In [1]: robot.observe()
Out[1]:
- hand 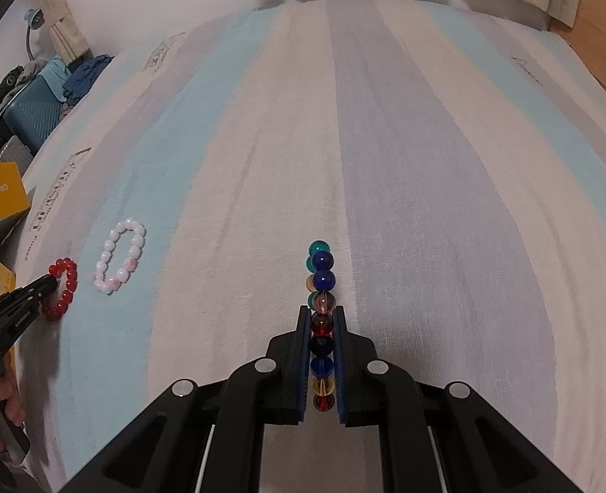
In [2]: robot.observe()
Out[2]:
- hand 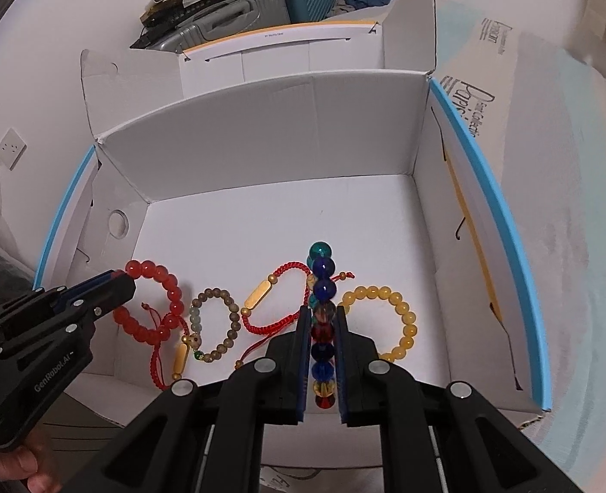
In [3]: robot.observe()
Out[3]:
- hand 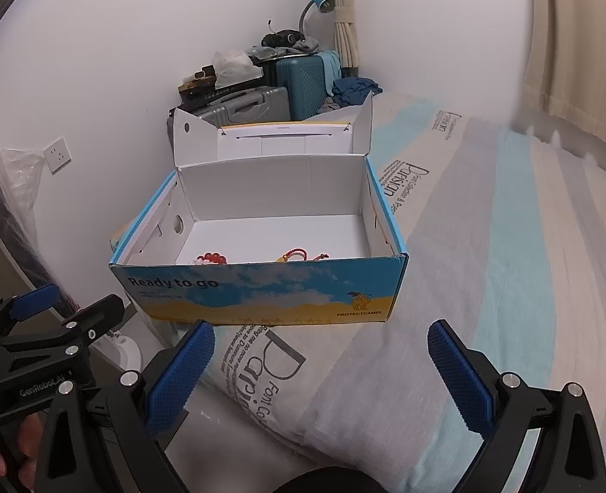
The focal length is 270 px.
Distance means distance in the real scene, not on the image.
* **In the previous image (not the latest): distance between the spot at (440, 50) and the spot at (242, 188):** 0.550 m.
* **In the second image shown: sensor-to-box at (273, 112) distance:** 0.205 m.
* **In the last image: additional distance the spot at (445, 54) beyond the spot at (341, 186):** 0.412 m.
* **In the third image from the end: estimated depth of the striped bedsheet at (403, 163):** 0.223 m.
